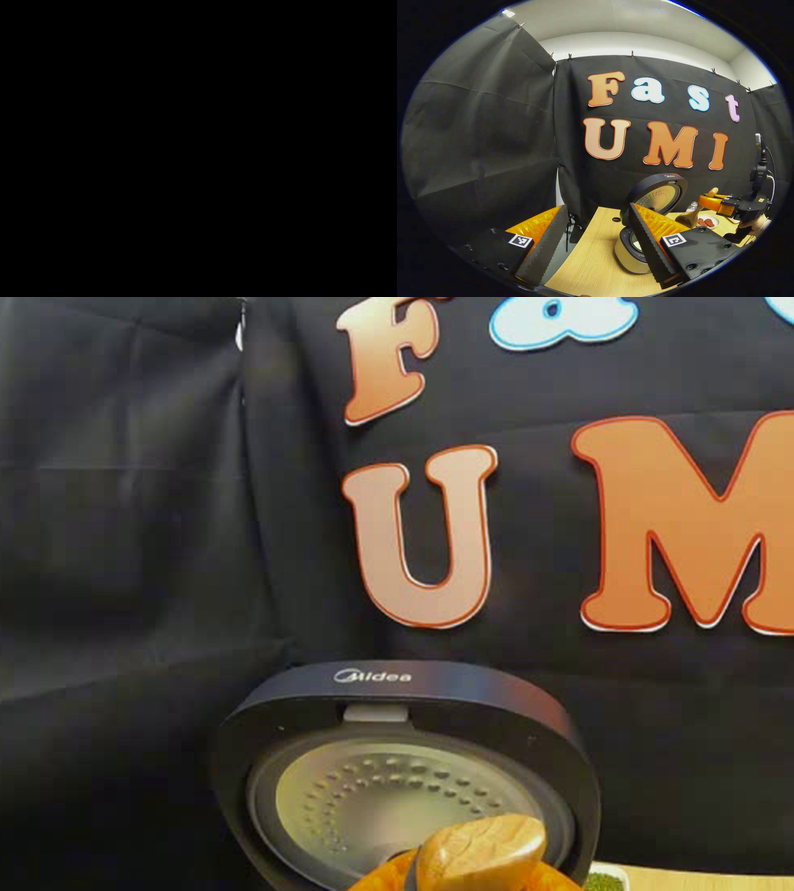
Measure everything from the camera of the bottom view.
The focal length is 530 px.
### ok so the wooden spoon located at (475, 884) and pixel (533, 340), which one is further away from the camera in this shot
Pixel (533, 340).

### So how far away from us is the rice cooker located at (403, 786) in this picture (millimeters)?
306 millimeters.

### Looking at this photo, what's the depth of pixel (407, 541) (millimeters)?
821 millimeters.

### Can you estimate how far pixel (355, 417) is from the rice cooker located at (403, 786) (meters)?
0.776 meters.

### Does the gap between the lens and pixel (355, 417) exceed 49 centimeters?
Yes.

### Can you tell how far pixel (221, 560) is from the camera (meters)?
1.048 meters.

